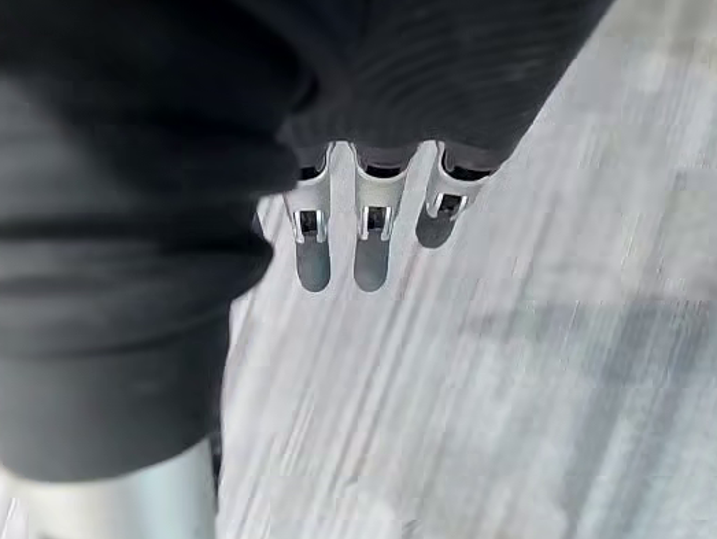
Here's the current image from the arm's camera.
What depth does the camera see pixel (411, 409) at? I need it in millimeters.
559
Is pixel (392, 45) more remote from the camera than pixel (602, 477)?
no
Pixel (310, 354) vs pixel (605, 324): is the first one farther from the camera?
yes
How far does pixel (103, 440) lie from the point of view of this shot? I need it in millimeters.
49
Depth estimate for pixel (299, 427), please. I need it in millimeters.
636
